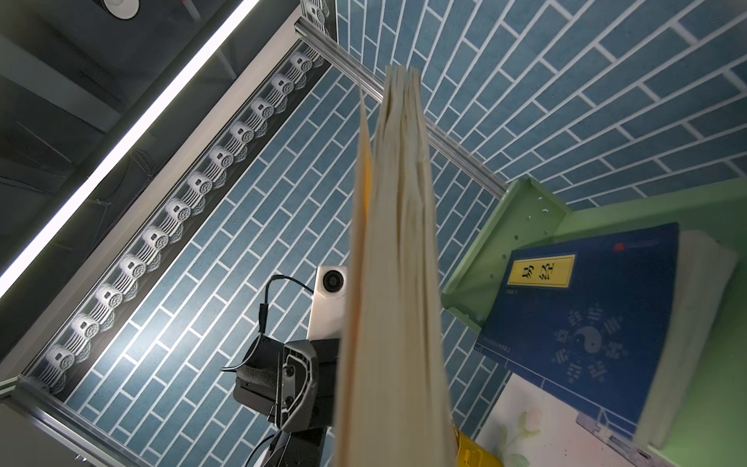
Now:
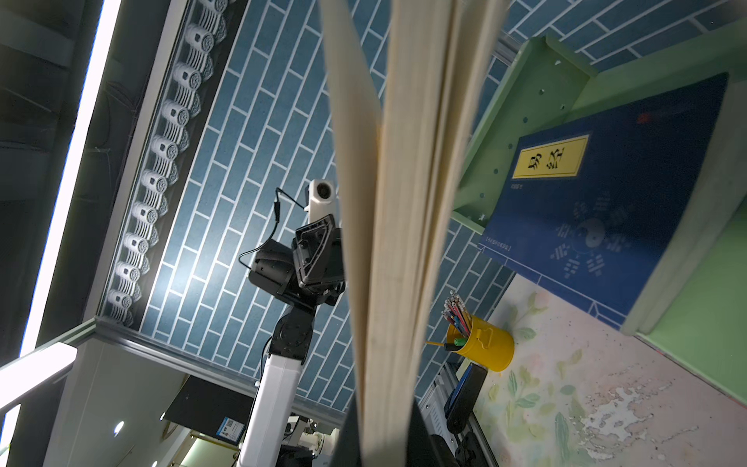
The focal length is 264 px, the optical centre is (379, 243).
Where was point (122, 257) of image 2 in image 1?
[87, 308]
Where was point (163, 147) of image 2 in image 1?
[177, 209]
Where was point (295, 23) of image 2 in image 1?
[325, 136]
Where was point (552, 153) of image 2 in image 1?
[543, 267]
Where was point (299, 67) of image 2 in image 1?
[321, 167]
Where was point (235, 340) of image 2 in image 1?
[179, 430]
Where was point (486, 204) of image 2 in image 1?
[483, 305]
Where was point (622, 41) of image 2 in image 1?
[585, 193]
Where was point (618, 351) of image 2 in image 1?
out of view
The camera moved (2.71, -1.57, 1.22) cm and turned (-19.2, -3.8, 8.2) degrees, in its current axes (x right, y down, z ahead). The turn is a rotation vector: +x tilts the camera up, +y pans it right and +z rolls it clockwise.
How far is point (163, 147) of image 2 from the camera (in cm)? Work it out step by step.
In image 1: (177, 209)
Lens distortion: small
Corrected for the turn = (177, 209) rotated by (19.2, 3.8, -8.2) degrees = (179, 147)
Disparity in x = 179 − 163 = 16 px
Pixels from centre = 179 − 379 = -200 px
Depth = (focal length × move right − pixels from centre × move ahead) ÷ disparity = (264 × 2.71 − (-200) × 1.22) ÷ 16 = (715.44 − (-244)) ÷ 16 = 959.44 ÷ 16 = 60.0 cm
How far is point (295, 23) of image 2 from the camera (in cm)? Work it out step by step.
In image 1: (325, 136)
Lens distortion: small, but non-square pixels can throw off triangulation
Depth ≈ 57.1 cm
